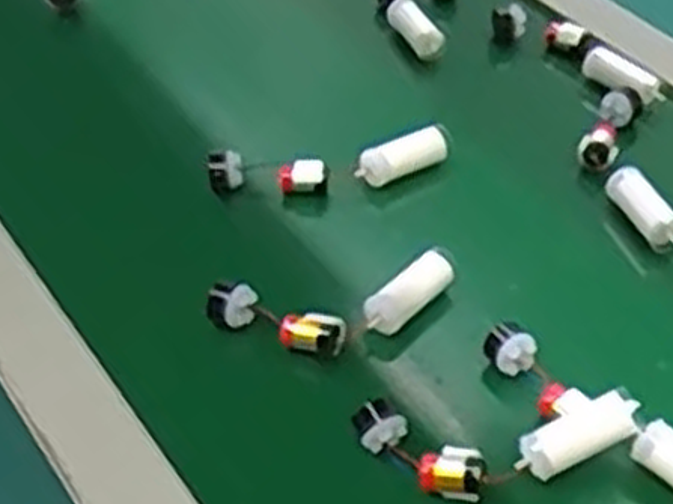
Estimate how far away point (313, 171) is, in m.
0.650
